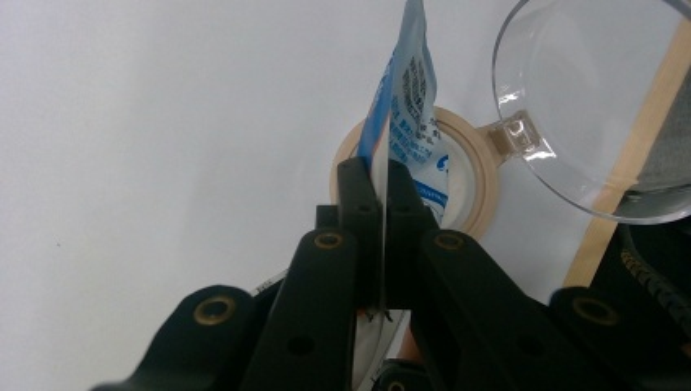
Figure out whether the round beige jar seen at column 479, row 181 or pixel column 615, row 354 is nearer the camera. pixel column 615, row 354
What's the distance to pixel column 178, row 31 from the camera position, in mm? 271 millimetres
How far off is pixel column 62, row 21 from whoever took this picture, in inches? 11.0 inches
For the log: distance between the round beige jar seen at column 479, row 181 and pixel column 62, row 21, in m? 0.335 metres
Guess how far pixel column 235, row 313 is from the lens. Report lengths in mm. 60 millimetres
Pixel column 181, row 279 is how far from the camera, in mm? 277 millimetres
